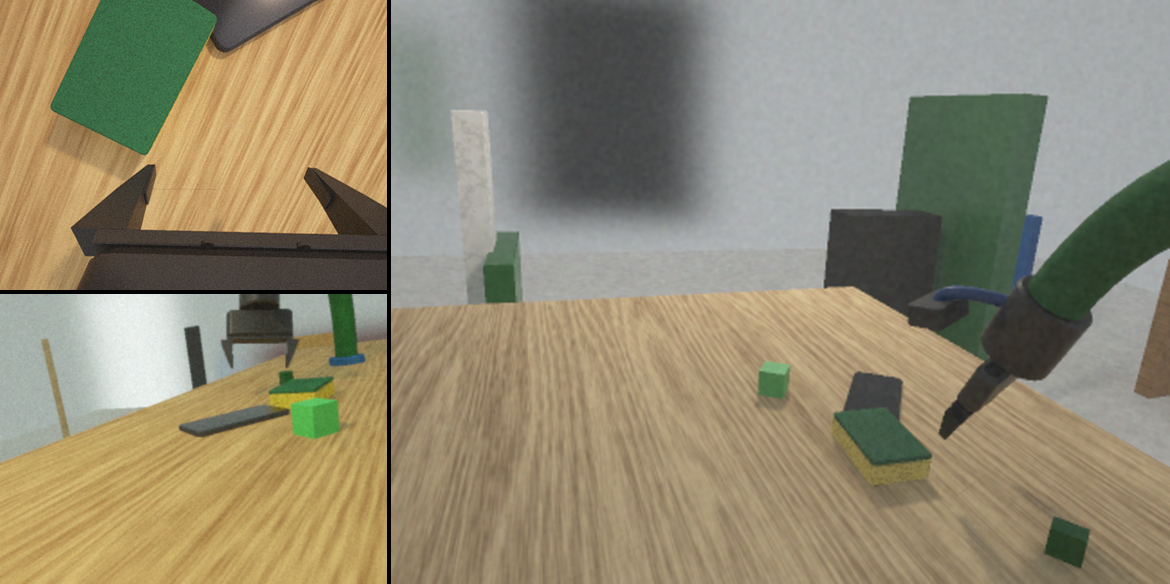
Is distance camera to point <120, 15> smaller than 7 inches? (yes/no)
yes

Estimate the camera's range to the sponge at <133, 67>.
5.2 inches

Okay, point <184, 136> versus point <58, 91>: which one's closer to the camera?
point <58, 91>

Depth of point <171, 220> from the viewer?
7.1 inches

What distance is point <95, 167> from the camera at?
6.6 inches

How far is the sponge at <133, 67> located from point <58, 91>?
2.0 inches

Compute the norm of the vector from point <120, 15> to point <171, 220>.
6.6 inches

